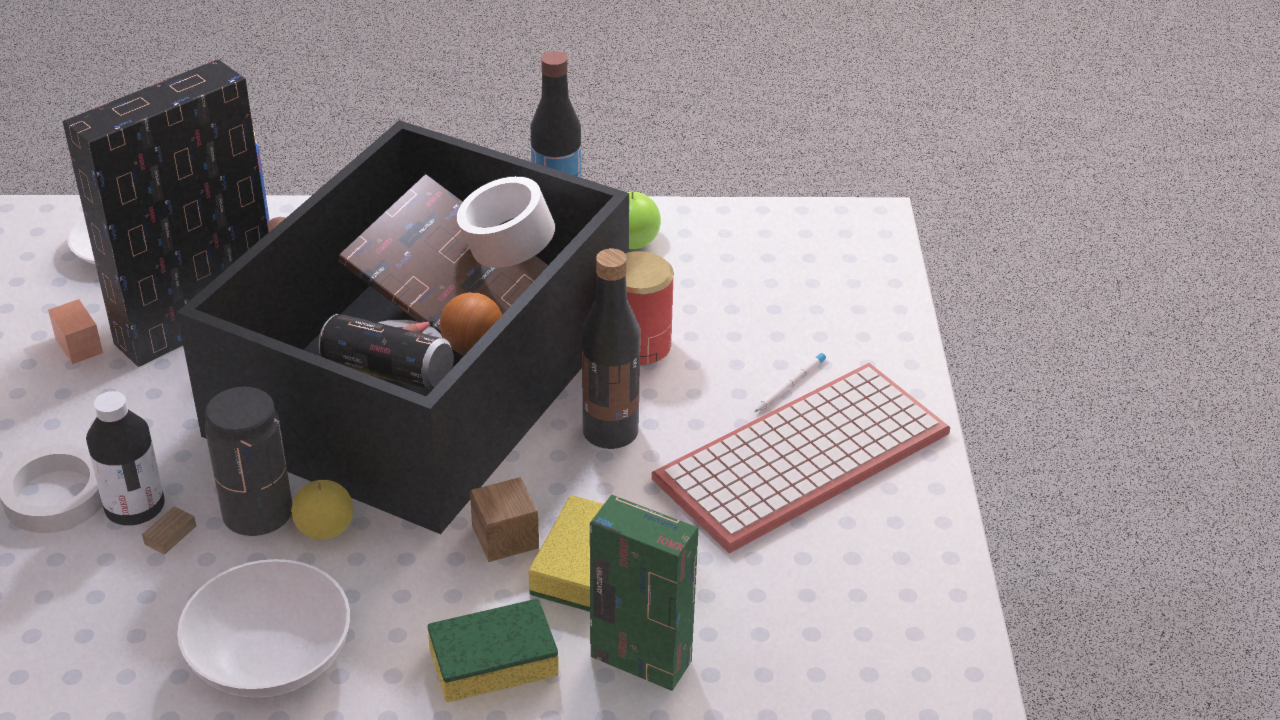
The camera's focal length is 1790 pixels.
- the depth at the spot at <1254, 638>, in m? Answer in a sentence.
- The spot at <1254, 638> appears at a camera distance of 2.64 meters.
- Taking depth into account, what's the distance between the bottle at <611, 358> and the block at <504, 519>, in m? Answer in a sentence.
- distance from the bottle at <611, 358> to the block at <504, 519> is roughly 0.20 meters
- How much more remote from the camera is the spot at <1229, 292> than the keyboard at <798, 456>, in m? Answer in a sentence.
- Relative to the keyboard at <798, 456>, the spot at <1229, 292> is further back by 1.41 meters.
